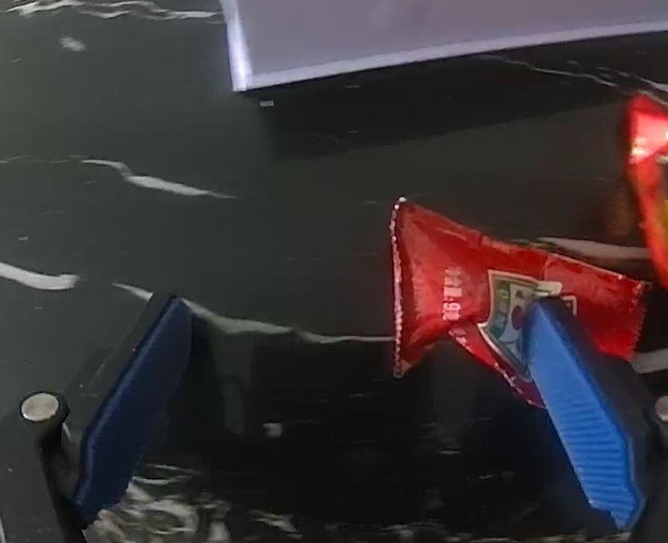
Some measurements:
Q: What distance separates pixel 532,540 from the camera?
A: 116 mm
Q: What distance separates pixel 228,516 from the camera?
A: 119 mm
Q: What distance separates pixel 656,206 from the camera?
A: 113 mm
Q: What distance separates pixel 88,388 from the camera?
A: 84 mm
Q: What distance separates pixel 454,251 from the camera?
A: 120 mm
